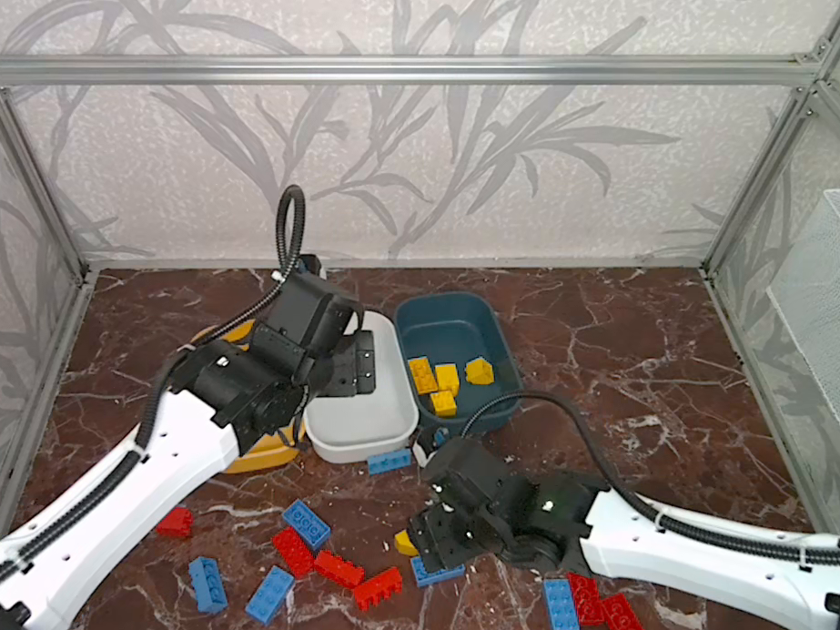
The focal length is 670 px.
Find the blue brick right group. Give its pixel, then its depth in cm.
(561, 603), 83.9 cm
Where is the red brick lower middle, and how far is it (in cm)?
(377, 591), 83.9 cm
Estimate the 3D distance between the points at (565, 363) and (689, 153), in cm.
40.2
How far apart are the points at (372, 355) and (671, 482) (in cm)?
54.2
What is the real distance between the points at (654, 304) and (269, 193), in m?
0.702
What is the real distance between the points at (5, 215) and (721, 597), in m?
1.069
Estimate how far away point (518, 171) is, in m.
1.128
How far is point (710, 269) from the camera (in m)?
1.255
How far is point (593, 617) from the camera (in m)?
0.830
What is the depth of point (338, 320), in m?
0.577
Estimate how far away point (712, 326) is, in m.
1.149
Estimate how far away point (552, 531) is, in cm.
56.2
